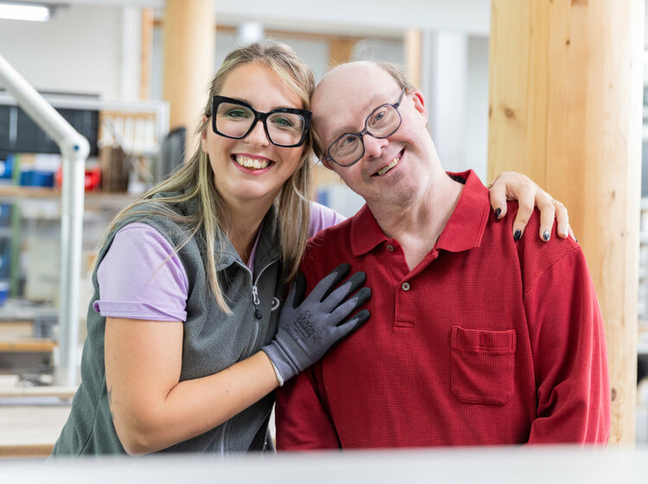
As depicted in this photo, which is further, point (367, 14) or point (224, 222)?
point (367, 14)

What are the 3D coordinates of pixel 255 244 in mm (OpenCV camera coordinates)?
(-156, 5, 1530)

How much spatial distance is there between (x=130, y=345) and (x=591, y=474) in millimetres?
1097

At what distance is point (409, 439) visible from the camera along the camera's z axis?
134 centimetres

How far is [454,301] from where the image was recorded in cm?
133

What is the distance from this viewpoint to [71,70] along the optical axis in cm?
916

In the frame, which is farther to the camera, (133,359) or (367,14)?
(367,14)

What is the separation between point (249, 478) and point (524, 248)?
3.80ft

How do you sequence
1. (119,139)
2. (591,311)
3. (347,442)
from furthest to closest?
(119,139) → (347,442) → (591,311)

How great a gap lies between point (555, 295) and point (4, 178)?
614cm

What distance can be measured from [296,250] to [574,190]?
614 millimetres

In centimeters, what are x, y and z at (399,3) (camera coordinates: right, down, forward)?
(41, -130, 365)

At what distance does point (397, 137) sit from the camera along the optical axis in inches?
54.2

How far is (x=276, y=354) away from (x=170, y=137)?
3207mm

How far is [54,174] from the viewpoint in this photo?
5156 millimetres

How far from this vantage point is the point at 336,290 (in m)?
1.43

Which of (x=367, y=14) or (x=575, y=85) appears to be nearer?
(x=575, y=85)

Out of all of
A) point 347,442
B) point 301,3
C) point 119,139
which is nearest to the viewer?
point 347,442

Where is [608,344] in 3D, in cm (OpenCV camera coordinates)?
(60, 21, 140)

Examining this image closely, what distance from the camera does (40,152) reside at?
4352mm

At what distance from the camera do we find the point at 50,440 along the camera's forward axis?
65.7 inches

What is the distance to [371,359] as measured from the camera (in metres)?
1.38

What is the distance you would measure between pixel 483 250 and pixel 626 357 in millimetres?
406
